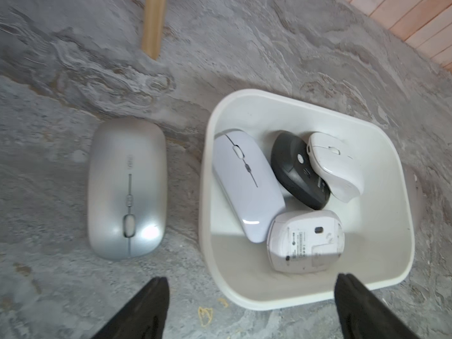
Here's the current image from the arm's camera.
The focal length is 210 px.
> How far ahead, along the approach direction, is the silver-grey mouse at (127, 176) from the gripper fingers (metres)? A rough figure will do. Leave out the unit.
0.08
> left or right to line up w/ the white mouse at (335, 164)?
right
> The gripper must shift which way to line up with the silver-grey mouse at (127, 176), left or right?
left
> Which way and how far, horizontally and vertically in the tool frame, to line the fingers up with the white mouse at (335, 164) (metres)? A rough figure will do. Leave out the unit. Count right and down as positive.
[0.09, 0.02]
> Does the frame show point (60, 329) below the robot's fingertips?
yes
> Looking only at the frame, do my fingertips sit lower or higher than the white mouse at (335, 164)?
lower
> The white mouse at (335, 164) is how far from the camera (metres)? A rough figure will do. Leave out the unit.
0.24
